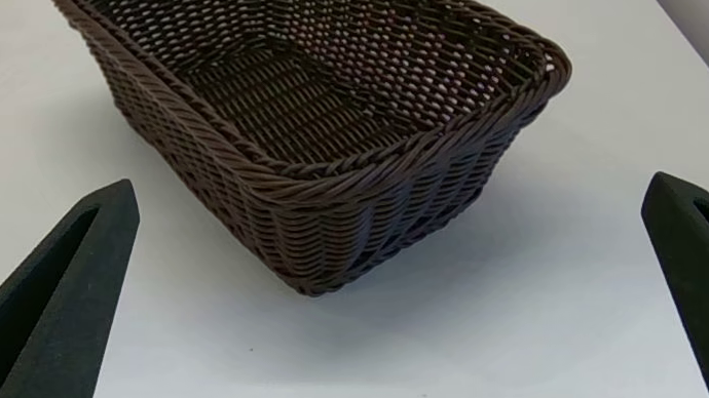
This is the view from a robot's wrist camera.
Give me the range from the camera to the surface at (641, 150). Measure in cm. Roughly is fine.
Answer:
~42cm
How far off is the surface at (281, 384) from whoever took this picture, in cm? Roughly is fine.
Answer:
~29cm
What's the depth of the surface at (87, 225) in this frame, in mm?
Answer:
~106mm
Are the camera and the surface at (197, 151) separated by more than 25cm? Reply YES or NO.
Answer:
YES
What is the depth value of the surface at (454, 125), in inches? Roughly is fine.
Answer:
~12in
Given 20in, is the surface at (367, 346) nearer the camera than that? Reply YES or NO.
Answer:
YES
